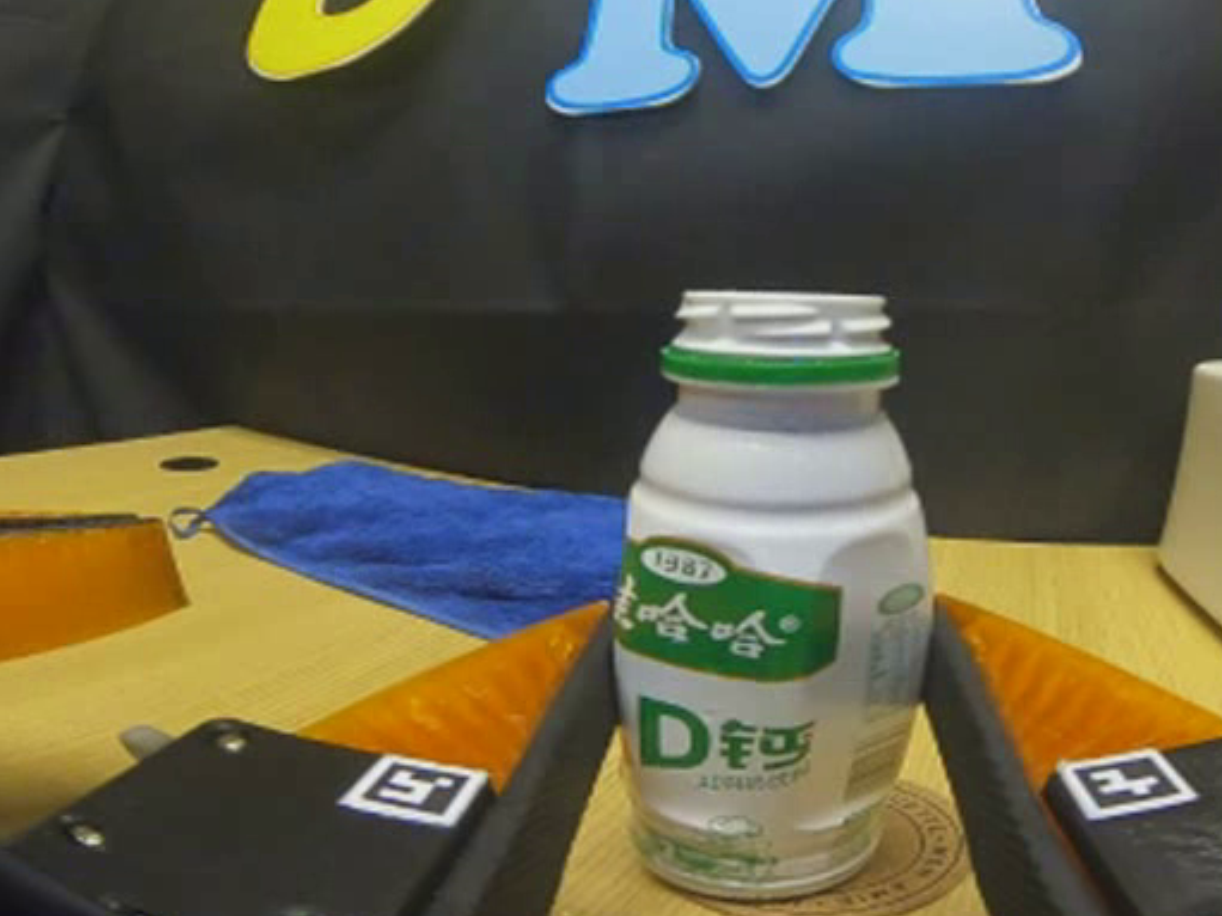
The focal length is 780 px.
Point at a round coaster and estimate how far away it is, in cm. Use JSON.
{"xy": [914, 871], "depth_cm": 15.5}
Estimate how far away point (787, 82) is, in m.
0.482
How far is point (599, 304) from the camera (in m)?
0.555
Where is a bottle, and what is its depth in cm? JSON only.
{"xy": [776, 541], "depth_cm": 11.5}
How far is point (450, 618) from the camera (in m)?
0.344
